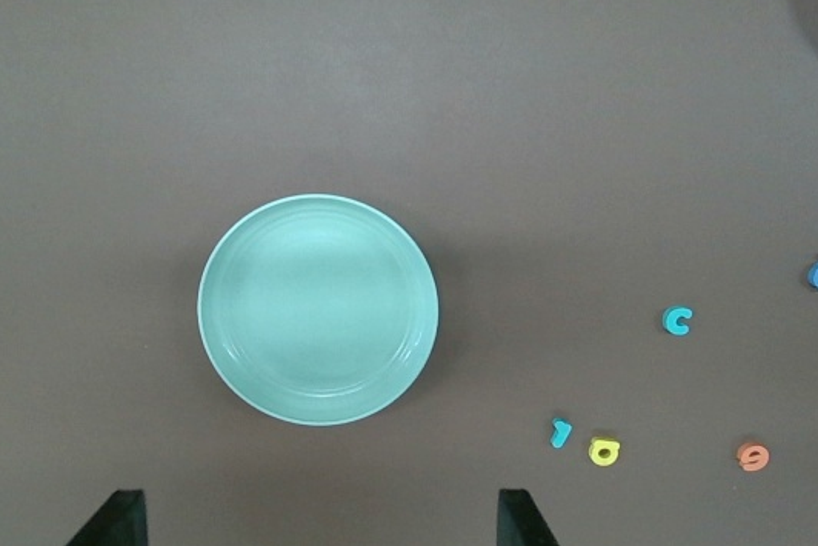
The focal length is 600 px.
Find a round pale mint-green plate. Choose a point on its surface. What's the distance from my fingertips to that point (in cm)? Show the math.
Where the fingertips would meet: pixel (324, 502), depth ≈ 16.4 cm
Round pale mint-green plate: pixel (317, 309), depth ≈ 51.2 cm
Forward = object depth - fingertip depth = 51.2 - 16.4 = 34.8 cm
Right of the fingertips ≈ -2.7 cm
Down from the fingertips ≈ -3.4 cm
Distance = sqrt(forward^2 + right^2 + down^2) = sqrt(34.8^2 + (-2.7)^2 + (-3.4)^2) = 35.1 cm
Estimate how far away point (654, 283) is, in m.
0.514
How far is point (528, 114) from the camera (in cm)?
48.3
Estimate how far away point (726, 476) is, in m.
0.555
